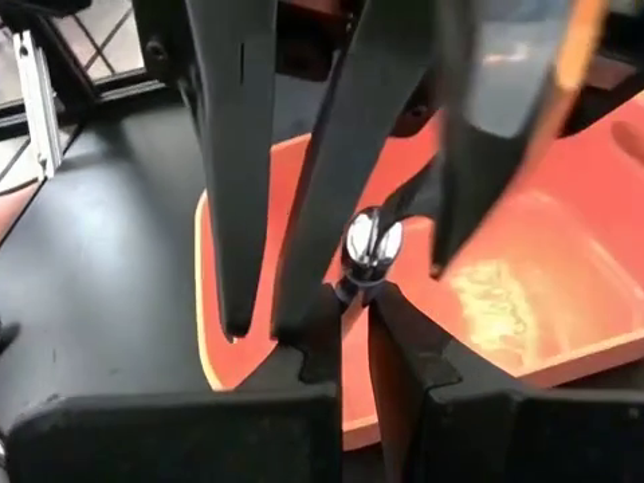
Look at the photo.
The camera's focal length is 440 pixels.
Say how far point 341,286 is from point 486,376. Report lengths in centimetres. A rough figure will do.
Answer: ~4 centimetres
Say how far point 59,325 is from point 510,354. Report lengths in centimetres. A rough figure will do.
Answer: ~30 centimetres
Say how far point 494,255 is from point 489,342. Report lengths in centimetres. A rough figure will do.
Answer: ~6 centimetres
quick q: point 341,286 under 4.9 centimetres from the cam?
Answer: No
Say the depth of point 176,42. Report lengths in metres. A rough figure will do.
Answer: 0.10 metres or so.
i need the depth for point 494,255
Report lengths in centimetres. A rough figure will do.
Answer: Its depth is about 26 centimetres.
